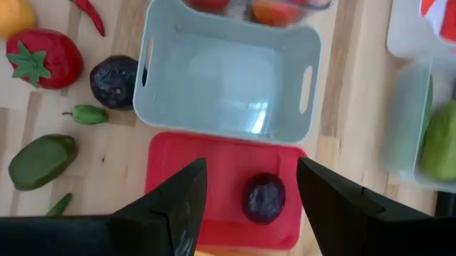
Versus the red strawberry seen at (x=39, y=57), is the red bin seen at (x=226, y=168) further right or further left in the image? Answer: right
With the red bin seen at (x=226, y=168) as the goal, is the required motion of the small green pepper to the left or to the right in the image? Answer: right
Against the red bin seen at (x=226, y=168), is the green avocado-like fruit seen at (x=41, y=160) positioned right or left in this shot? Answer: left
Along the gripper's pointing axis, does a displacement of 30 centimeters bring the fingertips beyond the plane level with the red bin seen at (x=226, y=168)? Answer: yes
